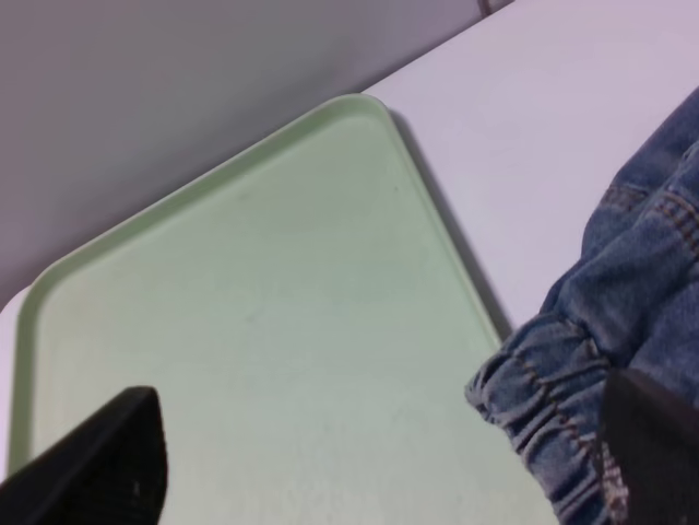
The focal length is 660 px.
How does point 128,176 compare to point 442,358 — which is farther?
point 128,176

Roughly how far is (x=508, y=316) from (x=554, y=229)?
1.96 inches

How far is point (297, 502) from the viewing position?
0.081 m

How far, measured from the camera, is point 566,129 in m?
0.349

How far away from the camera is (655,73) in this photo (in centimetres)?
34.4

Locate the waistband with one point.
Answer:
(547,384)

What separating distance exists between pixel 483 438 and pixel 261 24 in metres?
0.366

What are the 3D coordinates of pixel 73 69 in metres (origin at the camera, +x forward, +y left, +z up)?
(0.401, 0.168, 0.117)

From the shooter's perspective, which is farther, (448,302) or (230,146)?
(230,146)

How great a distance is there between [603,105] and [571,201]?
63 millimetres

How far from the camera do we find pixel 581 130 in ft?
1.130

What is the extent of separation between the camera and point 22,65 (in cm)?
39.1

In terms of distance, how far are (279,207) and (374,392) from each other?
154 mm

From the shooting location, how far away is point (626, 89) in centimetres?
34.7

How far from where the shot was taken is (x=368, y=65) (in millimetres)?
450

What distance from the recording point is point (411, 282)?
0.347m

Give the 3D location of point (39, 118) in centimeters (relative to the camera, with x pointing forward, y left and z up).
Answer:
(42.0, 19.7, 9.1)

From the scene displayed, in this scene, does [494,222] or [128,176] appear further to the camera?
[128,176]
